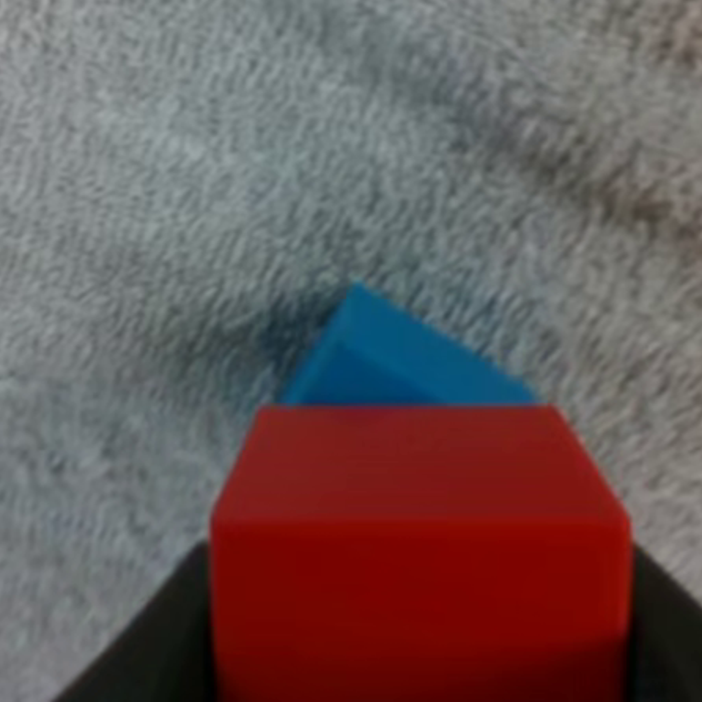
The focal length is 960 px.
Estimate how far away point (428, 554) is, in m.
0.088
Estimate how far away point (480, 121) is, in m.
0.162
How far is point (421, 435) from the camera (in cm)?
11.3
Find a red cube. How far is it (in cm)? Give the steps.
Position in the image: (406, 553)
Edge pixels: (211, 554), (630, 554)
Apparent size = 630 - 211 = 419 px
Physical size ≈ 3.9 cm
Distance from the camera = focal length × physical size / apparent size = 960 × 3.9 / 419 = 8.9 cm
